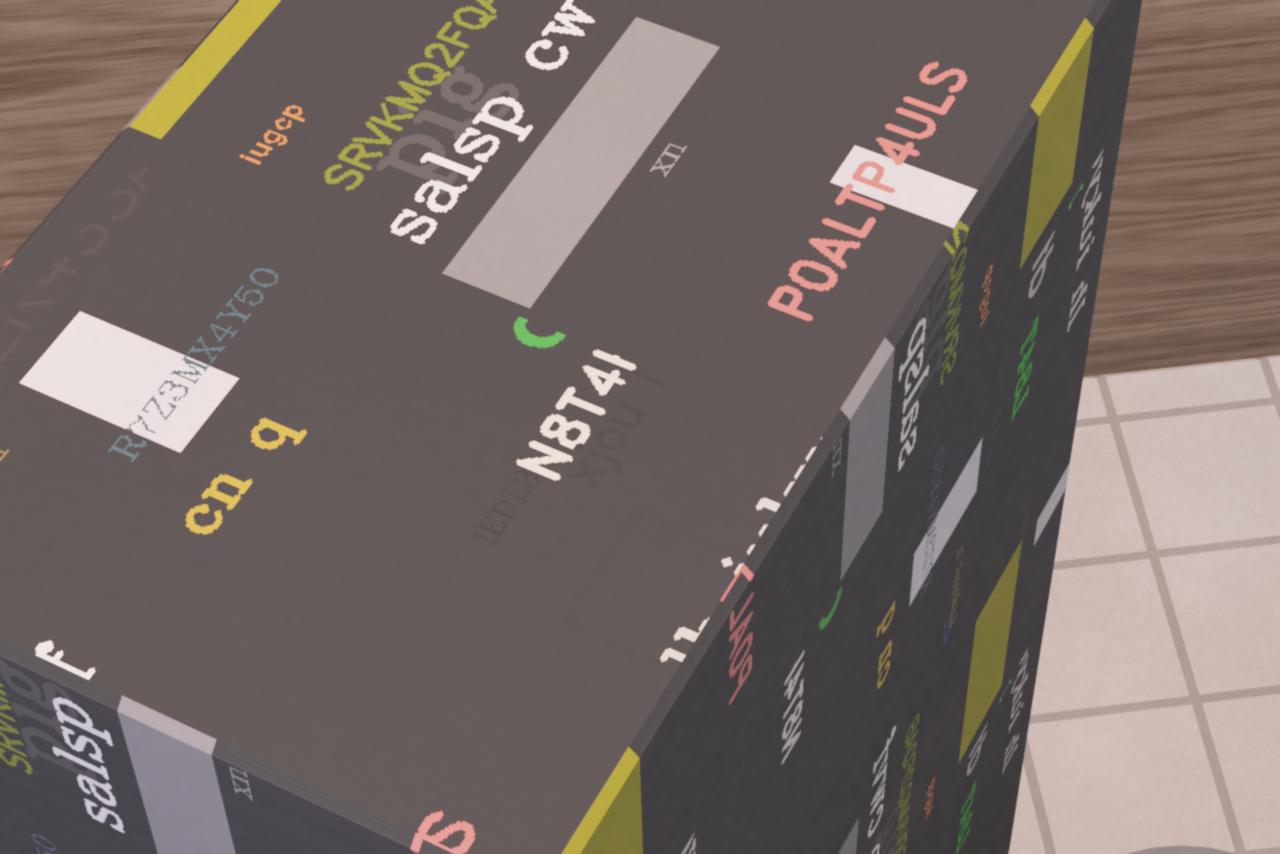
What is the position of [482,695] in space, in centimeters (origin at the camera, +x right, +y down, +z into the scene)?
(-1.0, 1.8, 19.5)

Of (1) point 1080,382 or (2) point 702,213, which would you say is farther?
(1) point 1080,382

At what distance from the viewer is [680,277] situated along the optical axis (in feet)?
0.714

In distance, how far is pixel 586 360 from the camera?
0.699ft

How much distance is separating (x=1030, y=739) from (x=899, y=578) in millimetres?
147

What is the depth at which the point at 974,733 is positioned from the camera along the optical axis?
0.304m

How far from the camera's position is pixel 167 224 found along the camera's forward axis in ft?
0.728

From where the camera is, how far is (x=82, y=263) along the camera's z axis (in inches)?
8.65

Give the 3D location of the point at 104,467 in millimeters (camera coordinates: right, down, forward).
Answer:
(-37, 3, 208)

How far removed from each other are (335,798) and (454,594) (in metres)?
0.017

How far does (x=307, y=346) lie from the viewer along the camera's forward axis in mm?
214

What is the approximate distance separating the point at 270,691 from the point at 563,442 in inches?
1.10

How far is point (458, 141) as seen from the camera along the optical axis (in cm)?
22.7

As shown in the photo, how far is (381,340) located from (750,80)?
3.8cm

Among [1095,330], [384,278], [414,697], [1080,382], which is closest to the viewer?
[414,697]

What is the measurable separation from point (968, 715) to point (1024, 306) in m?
0.061

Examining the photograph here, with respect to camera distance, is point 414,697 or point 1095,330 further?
point 1095,330

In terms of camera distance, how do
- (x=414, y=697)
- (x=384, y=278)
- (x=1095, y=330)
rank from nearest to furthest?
(x=414, y=697)
(x=384, y=278)
(x=1095, y=330)

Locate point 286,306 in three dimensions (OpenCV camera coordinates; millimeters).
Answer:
(-26, -9, 217)

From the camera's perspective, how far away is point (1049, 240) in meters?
0.248

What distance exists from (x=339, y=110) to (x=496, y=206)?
0.016 meters

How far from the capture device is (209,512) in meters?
0.205

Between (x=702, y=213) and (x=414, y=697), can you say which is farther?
(x=702, y=213)
